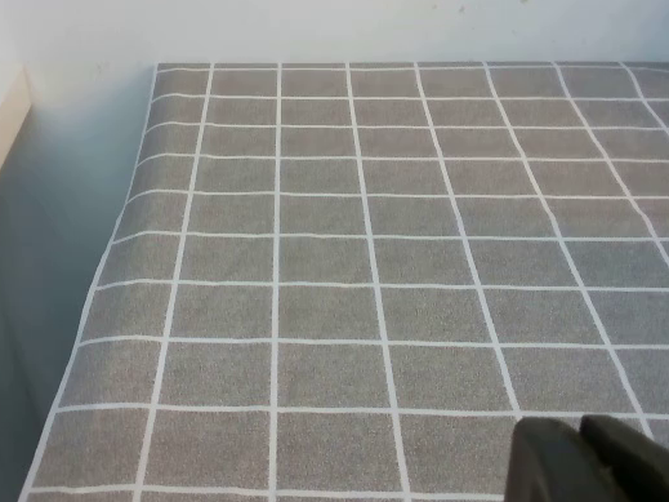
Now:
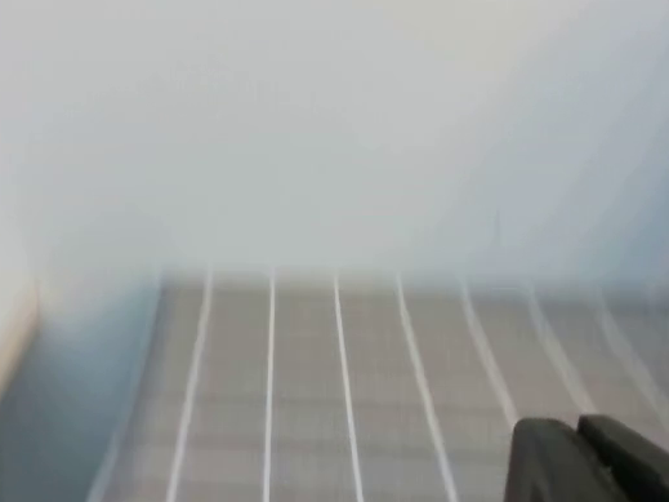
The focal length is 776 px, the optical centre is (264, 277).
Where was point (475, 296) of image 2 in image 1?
[496, 73]
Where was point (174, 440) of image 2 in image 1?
[180, 230]
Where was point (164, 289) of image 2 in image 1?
[162, 77]
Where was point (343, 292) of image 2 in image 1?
[355, 73]
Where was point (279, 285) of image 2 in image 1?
[285, 70]
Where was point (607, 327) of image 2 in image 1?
[639, 101]
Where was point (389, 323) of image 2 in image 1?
[405, 105]
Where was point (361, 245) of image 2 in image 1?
[375, 18]
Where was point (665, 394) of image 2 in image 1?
out of view
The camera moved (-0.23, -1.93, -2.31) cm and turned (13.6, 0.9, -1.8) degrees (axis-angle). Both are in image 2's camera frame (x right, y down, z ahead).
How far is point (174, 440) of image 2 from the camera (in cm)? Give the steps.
Match in image 1: (180, 230)
Lens distortion: small
With the camera's turn undone = (180, 230) rotated by (-13.6, -0.9, 1.8) degrees = (165, 413)
Parallax in y = 413 - 440 = -27 px
Pixels from centre = 413 - 277 = 136 px
Depth = (focal length * move down - pixels from centre * move ahead) / parallax = (776 * (-1.93) - 136 * (-2.31)) / (-27) = (-1497.68 - (-314.16)) / (-27) = -1183.52 / (-27) = 43.8 cm
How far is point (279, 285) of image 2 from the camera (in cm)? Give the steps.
Match in image 1: (285, 70)
Lens distortion: small
With the camera's turn undone = (285, 70) rotated by (-13.6, -0.9, 1.8) degrees = (276, 259)
Parallax in y = 259 - 285 = -26 px
Pixels from centre = 259 - 277 = -18 px
Depth = (focal length * move down - pixels from centre * move ahead) / parallax = (776 * (-1.93) - (-18) * (-2.31)) / (-26) = (-1497.68 - 41.58) / (-26) = -1539.26 / (-26) = 59.2 cm
